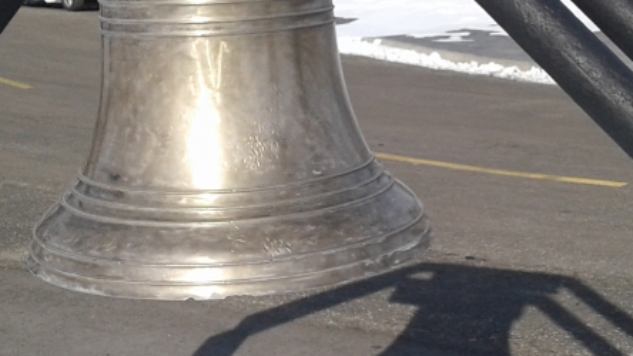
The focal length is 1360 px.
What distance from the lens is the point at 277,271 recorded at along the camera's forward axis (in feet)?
7.64

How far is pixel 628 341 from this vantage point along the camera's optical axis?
5849 millimetres

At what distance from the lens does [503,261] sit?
282 inches

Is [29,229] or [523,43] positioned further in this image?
[29,229]

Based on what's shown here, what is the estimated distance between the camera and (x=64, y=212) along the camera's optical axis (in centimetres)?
265

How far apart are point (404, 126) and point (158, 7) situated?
9112mm

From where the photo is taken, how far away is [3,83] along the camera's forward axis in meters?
14.6

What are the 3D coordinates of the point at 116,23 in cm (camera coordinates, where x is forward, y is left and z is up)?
(262, 38, 29)

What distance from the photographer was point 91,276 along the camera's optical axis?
2405mm

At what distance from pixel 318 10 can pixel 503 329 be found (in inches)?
147

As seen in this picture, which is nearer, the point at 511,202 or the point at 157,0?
the point at 157,0

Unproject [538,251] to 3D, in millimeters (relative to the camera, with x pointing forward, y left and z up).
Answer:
(7341, -1201, -398)

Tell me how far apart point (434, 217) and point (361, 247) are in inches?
227

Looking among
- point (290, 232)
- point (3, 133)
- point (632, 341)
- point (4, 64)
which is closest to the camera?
point (290, 232)

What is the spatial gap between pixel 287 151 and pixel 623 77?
93 centimetres

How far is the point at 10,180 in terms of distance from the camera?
9765 millimetres

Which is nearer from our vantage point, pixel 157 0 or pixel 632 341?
pixel 157 0

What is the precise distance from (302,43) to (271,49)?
8 cm

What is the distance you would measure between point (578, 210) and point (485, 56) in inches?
302

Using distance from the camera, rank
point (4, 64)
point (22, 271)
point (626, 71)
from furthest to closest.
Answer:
1. point (4, 64)
2. point (22, 271)
3. point (626, 71)

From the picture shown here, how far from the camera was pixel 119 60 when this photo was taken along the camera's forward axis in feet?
8.75

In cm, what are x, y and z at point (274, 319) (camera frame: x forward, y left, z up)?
(637, 20, -67)

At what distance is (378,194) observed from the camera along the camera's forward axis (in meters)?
2.57
